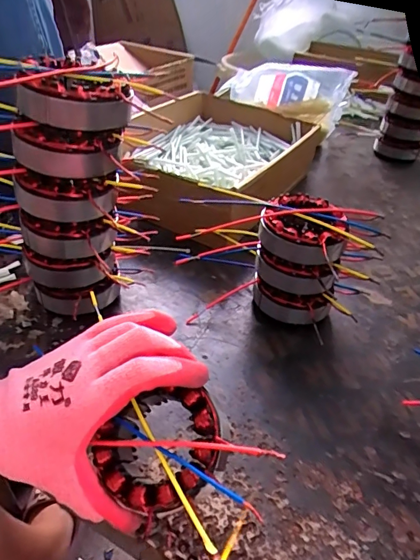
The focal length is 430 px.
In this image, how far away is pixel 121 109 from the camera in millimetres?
337

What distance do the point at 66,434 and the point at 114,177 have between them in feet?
0.725

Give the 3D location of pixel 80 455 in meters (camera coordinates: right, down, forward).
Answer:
(-0.079, 0.106, 0.261)

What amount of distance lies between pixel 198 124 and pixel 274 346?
480 mm

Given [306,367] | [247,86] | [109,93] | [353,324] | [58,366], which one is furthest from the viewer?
[247,86]

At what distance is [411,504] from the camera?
325 millimetres

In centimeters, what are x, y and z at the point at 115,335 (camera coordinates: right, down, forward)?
(-6.2, 3.7, 28.0)

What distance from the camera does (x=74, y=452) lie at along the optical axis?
25.8 cm

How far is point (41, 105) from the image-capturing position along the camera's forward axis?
0.313 metres

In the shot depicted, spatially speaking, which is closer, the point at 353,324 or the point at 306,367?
the point at 306,367

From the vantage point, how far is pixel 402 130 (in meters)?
0.806

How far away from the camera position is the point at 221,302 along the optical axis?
47.9cm

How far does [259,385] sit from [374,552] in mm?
153

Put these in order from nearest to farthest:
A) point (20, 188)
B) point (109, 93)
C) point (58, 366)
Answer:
point (58, 366) → point (109, 93) → point (20, 188)

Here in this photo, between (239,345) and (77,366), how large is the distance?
20.8cm

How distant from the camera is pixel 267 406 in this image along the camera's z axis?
384mm

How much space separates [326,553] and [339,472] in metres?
0.062

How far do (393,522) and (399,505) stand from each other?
0.016 meters

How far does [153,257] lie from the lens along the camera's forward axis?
52.8 centimetres

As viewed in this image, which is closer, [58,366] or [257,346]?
[58,366]

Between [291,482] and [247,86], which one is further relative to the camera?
[247,86]

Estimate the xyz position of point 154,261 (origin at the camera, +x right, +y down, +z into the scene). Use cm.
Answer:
(-6.8, -2.3, 52.7)

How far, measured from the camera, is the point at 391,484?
335 mm
